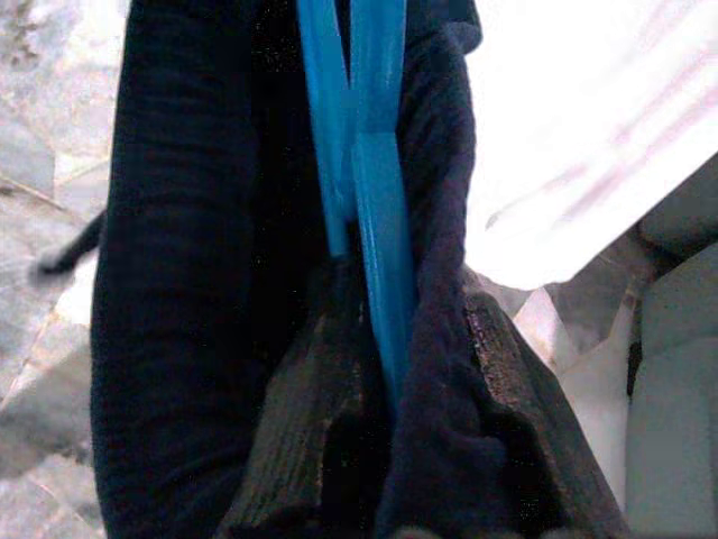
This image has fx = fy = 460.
camera depth of pixel (392, 47): 7 centimetres.
pixel (102, 112) or pixel (380, 80) in front: Pixel (380, 80).
pixel (640, 279) range from camera: 100 centimetres.
depth reading for pixel (425, 347): 6 centimetres.
farther from viewpoint pixel (26, 509) vs pixel (404, 174): Pixel (26, 509).
d(pixel (102, 112), pixel (26, 509)): 63 centimetres.
